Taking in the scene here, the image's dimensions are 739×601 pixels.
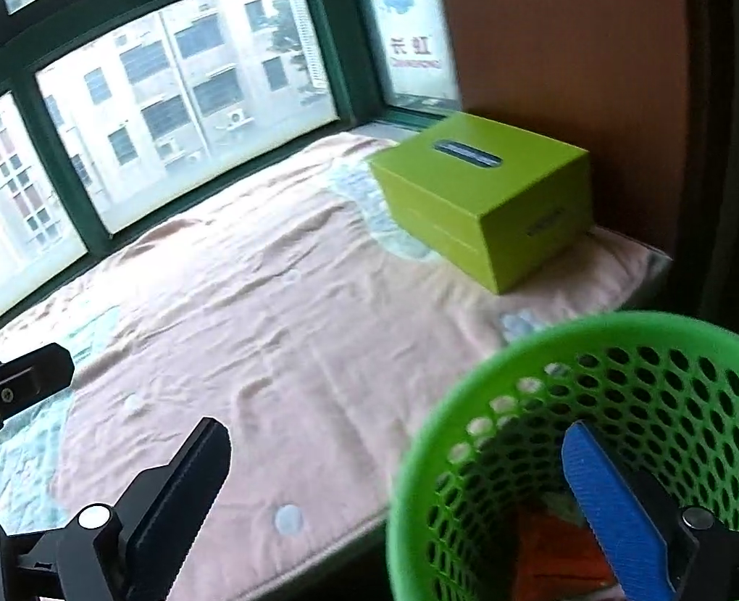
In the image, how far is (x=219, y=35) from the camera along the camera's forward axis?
734 millimetres

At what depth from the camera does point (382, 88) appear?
915mm

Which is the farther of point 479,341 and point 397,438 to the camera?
point 479,341

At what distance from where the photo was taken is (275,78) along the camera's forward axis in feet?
2.758

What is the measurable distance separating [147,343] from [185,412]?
15.3 cm

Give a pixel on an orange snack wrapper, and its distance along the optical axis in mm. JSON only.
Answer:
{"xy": [553, 558], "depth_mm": 274}

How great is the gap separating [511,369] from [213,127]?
0.788 metres

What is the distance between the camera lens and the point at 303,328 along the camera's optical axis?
43.5 cm

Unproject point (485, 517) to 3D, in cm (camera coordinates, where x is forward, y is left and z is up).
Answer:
(30.6, -8.7, -16.7)

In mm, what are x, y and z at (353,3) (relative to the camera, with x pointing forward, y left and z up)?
(784, 43, 620)

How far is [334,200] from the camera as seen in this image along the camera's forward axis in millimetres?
644

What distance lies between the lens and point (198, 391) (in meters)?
0.407

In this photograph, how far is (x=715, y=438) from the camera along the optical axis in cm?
24.7

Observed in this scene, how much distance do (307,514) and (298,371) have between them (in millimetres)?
140

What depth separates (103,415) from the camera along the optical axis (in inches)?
16.40

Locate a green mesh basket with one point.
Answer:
(625, 341)

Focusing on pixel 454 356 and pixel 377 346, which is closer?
pixel 454 356

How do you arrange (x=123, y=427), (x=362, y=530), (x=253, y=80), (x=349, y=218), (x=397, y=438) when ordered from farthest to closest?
(x=253, y=80), (x=349, y=218), (x=123, y=427), (x=397, y=438), (x=362, y=530)

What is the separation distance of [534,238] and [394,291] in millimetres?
145
